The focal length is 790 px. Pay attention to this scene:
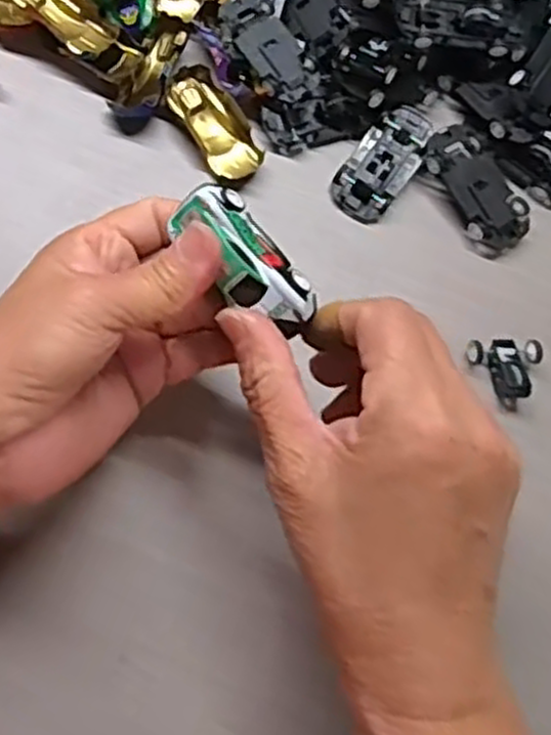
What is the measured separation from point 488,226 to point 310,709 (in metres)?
0.225

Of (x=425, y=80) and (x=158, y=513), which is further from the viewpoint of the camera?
(x=425, y=80)

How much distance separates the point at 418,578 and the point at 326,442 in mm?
47

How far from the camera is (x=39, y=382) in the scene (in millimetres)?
261

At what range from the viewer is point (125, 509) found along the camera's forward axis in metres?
0.343

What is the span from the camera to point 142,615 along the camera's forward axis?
337mm

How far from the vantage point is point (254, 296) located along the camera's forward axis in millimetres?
294

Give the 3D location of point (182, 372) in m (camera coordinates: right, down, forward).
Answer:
(-0.038, 0.000, 0.325)

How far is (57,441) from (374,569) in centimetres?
10.9

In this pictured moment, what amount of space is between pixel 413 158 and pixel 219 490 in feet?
0.628

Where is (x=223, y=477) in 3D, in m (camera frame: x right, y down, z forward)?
(-0.024, 0.043, 0.354)

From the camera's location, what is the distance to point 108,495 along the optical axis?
13.46 inches

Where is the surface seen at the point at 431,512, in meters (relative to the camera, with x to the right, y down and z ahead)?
(0.045, 0.040, 0.264)

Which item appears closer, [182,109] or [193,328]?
[193,328]

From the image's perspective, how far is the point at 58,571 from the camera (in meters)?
0.333

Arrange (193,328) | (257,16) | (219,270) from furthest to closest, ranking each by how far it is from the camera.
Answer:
1. (257,16)
2. (193,328)
3. (219,270)

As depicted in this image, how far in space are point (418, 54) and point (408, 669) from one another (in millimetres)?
294

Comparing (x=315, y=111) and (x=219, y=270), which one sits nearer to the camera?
(x=219, y=270)

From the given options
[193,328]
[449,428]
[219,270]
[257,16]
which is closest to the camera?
[449,428]

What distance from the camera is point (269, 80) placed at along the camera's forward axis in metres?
0.388

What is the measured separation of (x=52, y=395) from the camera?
0.269 m

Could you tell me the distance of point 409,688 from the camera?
27.2 centimetres

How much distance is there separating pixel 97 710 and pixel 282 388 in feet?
0.475
